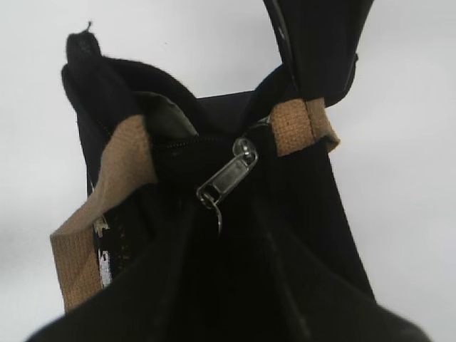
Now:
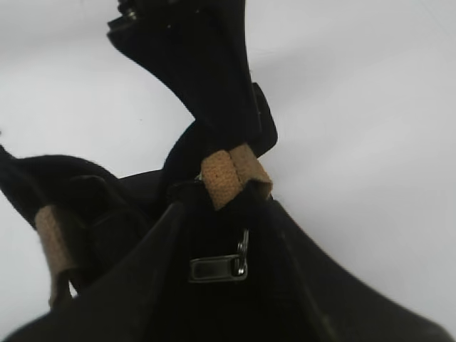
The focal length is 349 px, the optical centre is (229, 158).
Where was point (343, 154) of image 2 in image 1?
[350, 125]
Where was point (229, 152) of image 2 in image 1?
[305, 102]
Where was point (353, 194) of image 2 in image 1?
[349, 165]
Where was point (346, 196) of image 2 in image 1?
[343, 165]
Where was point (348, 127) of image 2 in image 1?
[361, 101]
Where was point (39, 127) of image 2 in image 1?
[43, 20]
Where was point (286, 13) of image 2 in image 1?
out of view
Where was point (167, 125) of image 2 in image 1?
[183, 53]
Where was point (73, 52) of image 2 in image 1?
out of view
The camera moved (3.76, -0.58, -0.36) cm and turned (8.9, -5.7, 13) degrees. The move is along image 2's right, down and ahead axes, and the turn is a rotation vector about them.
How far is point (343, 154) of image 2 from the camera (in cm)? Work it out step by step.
Same point in image 1: (350, 125)
Lens distortion: small
Corrected for the turn = (350, 125) rotated by (-8.9, 5.7, -13) degrees = (384, 147)
Parallax in x = 384 - 343 = 41 px
Pixels from centre = 384 - 229 = 155 px
Depth = (focal length · move right - pixels from centre · move ahead) / parallax = (349 · 3.76 - 155 · (-0.36)) / 41 = (1312.24 - (-55.8)) / 41 = 1368.04 / 41 = 33.4 cm
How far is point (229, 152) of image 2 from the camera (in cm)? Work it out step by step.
Same point in image 1: (305, 102)
Lens distortion: small
Corrected for the turn = (305, 102) rotated by (-8.9, 5.7, -13) degrees = (332, 136)
Parallax in x = 332 - 229 = 103 px
Pixels from centre = 332 - 229 = 103 px
Depth = (focal length · move right - pixels from centre · move ahead) / parallax = (349 · 3.76 - 103 · (-0.36)) / 103 = (1312.24 - (-37.08)) / 103 = 1349.32 / 103 = 13.1 cm
